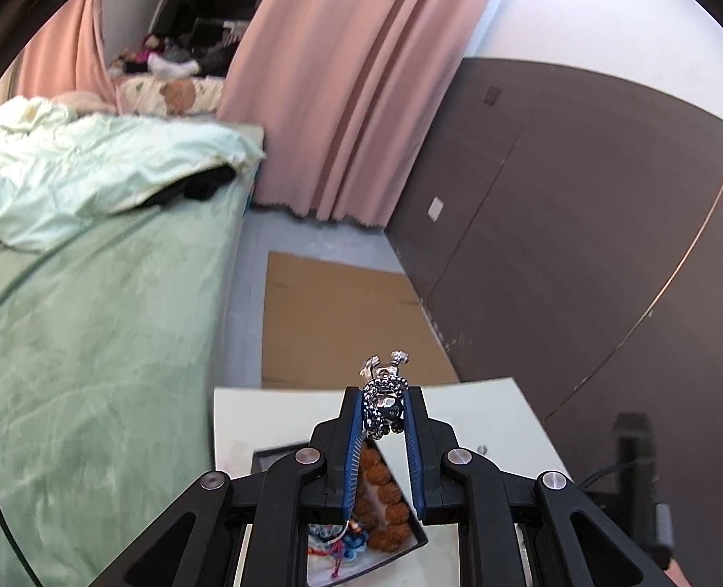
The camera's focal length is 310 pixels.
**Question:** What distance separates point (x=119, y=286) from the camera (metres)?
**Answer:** around 0.340 metres

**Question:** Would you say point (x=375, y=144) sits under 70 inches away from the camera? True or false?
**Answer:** true

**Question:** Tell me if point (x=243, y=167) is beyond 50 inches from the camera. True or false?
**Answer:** false

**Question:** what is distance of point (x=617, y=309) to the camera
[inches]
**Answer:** around 22.3 inches

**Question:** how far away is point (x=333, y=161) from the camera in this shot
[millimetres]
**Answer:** around 1452 millimetres

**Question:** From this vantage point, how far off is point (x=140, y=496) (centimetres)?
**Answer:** around 17.2 centimetres

